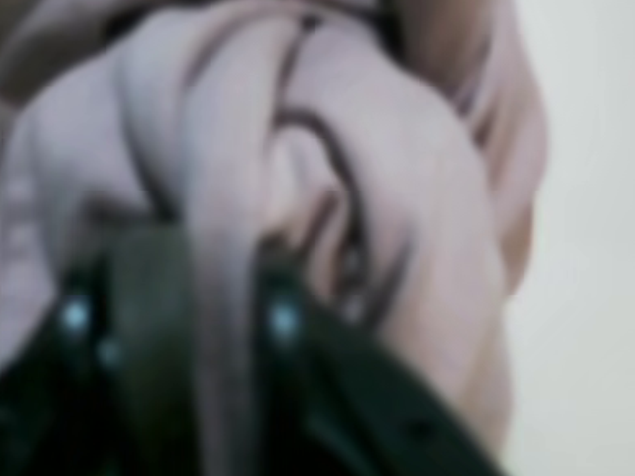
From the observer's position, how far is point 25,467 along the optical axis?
7.5cm

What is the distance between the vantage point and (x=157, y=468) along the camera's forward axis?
0.312ft

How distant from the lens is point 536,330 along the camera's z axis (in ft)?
0.730

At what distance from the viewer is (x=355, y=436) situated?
84 mm

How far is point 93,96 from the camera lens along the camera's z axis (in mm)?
123

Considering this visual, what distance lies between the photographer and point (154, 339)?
0.319 ft

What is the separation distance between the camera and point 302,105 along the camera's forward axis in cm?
12.6

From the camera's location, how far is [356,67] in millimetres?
130

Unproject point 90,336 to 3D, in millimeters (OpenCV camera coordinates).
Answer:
(-25, 11, 97)

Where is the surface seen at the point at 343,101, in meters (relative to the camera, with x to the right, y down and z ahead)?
(0.003, -0.018, 0.126)

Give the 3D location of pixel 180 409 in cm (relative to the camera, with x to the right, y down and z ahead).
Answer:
(-1.5, 1.9, 9.7)

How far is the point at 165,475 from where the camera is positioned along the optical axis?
0.313 feet
